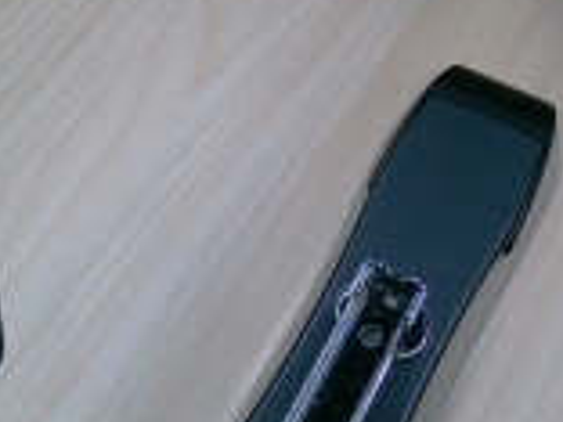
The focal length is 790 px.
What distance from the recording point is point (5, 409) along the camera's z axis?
23.6cm

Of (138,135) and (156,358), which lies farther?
(138,135)

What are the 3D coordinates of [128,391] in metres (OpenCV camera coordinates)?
(-0.046, 0.054, 0.238)

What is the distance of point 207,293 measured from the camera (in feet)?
0.829

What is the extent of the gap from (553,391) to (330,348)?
0.269ft

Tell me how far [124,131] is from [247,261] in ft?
0.224

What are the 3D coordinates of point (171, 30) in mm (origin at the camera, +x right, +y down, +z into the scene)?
(-42, -70, 305)

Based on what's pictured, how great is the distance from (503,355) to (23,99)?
0.190 m

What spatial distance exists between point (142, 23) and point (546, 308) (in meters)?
0.183

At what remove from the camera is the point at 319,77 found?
0.293 metres

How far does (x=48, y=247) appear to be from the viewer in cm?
26.2

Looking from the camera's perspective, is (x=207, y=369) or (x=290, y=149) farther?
(x=290, y=149)

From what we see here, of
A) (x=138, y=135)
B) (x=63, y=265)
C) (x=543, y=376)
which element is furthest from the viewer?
(x=138, y=135)

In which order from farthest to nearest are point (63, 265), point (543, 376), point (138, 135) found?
point (138, 135)
point (63, 265)
point (543, 376)

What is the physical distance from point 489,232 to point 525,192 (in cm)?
1.9

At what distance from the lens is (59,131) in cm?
28.3

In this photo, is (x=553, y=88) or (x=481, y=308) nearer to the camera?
(x=481, y=308)

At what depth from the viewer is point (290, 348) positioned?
243mm

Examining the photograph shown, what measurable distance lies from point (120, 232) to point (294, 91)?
3.21 inches

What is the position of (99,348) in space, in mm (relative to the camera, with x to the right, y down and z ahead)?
(-56, 42, 245)

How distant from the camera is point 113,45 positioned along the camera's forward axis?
0.302m

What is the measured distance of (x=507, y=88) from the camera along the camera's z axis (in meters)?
0.275

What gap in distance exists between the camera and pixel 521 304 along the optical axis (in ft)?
0.815
